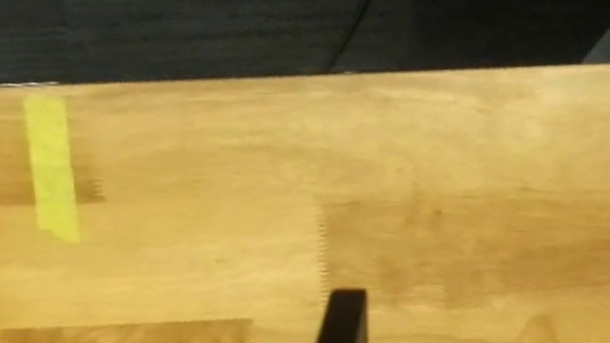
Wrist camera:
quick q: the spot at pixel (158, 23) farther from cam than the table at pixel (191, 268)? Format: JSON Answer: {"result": true}
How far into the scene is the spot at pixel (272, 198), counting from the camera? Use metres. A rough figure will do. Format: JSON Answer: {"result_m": 0.50}
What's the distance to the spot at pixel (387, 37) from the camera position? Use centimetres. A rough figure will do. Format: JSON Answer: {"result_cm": 127}
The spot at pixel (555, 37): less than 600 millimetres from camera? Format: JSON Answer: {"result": false}
